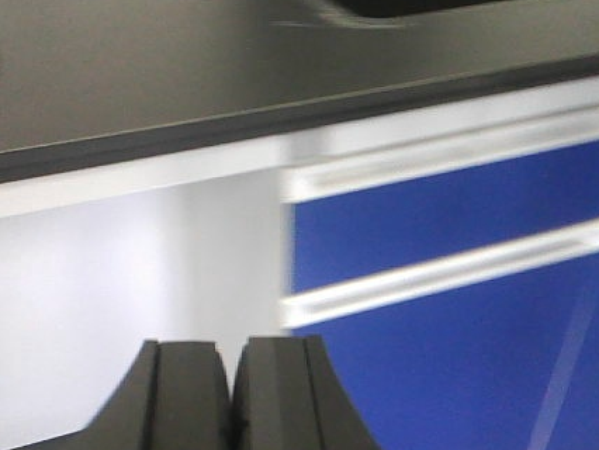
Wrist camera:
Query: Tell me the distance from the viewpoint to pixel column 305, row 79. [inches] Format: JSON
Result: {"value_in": 22.0}
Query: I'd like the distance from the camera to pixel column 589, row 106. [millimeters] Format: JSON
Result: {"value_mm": 671}
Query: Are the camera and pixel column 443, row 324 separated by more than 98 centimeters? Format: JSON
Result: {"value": false}
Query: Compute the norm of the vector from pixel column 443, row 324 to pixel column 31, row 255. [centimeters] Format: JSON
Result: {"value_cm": 57.4}
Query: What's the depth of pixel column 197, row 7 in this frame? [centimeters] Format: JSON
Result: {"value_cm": 69.7}
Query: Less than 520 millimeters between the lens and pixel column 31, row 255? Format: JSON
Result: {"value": false}
